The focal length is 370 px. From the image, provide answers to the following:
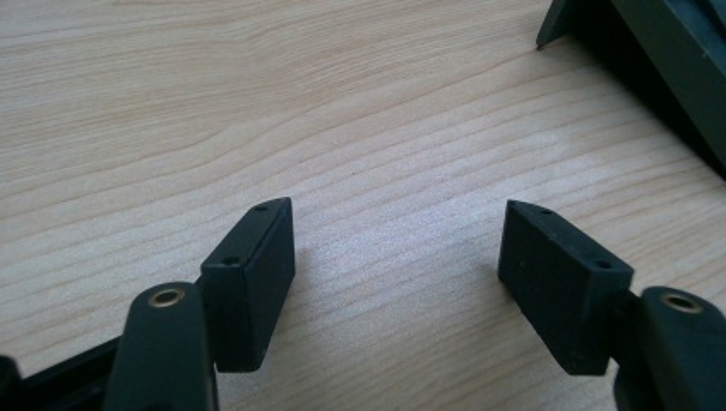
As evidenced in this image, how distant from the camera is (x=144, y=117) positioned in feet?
0.46

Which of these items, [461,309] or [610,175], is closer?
[461,309]

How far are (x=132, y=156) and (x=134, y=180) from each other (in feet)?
0.04

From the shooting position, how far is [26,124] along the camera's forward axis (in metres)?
0.14

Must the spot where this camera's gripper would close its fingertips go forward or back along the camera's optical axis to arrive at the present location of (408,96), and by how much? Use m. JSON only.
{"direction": "forward", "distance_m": 0.032}

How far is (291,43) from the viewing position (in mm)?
160

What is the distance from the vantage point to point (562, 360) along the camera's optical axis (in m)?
0.07

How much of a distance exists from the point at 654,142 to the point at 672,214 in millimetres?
30

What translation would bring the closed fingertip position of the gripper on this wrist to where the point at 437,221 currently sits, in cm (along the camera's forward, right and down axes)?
(0.7, 1.4, -0.2)

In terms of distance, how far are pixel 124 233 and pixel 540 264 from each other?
0.12m

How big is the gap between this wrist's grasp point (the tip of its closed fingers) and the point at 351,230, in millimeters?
14

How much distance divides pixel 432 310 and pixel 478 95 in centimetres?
8.8

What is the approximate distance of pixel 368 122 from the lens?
14.0 centimetres

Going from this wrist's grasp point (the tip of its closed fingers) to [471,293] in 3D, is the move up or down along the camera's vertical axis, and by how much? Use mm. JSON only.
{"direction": "down", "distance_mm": 18}

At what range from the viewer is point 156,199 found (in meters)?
0.12

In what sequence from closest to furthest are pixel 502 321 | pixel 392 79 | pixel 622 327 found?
pixel 622 327 < pixel 502 321 < pixel 392 79

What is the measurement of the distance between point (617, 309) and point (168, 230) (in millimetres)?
119

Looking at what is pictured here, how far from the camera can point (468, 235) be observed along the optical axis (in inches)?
4.65

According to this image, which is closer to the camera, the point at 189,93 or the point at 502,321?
the point at 502,321

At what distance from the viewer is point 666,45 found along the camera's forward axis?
12.2 centimetres

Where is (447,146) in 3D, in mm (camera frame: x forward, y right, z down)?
(135, 31, -22)

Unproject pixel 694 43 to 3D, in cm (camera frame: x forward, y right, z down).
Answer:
(11.5, 10.3, -5.1)

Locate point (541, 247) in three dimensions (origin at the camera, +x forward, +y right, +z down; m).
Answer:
(0.078, 0.037, 0.009)

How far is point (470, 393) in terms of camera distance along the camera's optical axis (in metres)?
0.10

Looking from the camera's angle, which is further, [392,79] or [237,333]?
[392,79]

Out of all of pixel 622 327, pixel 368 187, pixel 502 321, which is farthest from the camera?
pixel 368 187
